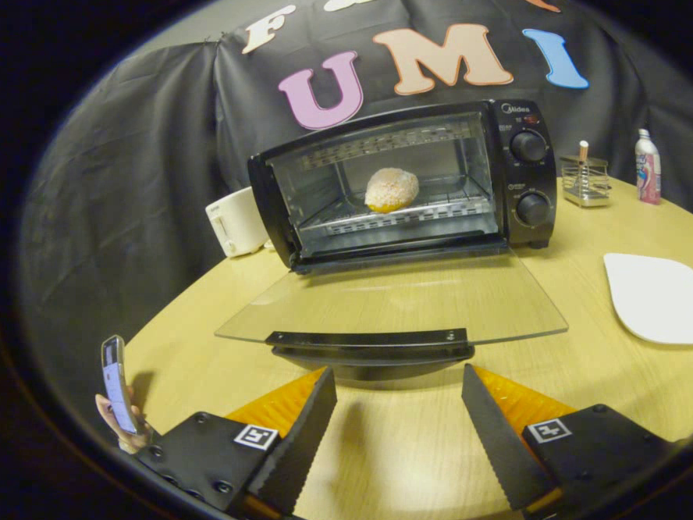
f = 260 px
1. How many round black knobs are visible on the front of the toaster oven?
There are two round black knobs on the front of the toaster oven.
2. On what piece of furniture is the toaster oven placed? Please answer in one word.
Table
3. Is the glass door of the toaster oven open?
Yes, the glass door of the toaster oven is open.
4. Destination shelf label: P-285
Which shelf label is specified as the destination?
The specified destination shelf label is P-285.
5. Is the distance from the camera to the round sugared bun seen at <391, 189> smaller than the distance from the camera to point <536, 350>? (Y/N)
N
